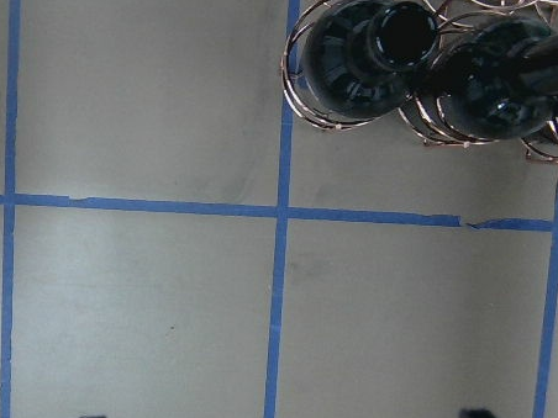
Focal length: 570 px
**Distance of point x=252, y=52 from the lens? Tell me briefly.**
Maybe 49 cm.

**Say the depth of point x=542, y=291. Tell me briefly.**
About 51 cm from the camera.

**Find the distance between point x=304, y=241 and point x=367, y=172. Tell me briefly.**
About 8 cm, straight-line.

**how far between point x=542, y=291 and point x=222, y=248
Tell me briefly.**
Just about 28 cm.

